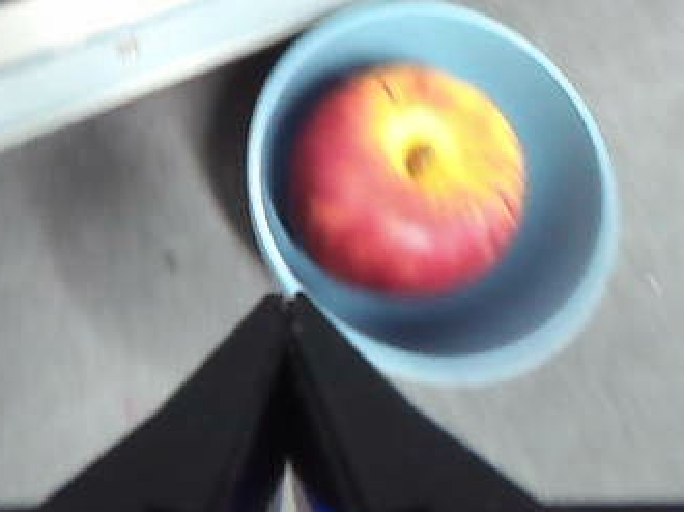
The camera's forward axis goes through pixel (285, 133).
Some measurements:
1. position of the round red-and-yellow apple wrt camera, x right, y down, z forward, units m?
(0.036, 0.011, 0.273)
